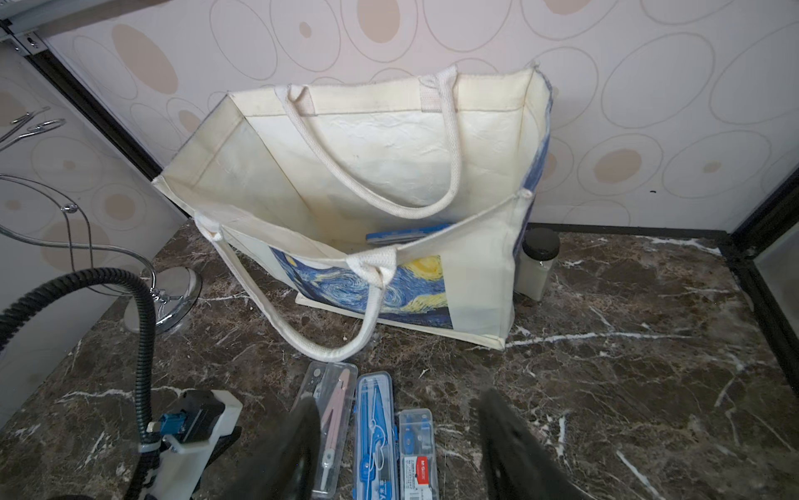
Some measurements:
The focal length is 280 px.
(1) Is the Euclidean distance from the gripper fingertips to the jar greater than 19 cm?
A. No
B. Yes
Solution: B
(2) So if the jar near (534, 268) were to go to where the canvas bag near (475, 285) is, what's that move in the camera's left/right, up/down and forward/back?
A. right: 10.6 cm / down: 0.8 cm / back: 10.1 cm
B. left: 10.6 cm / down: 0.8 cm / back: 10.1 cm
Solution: B
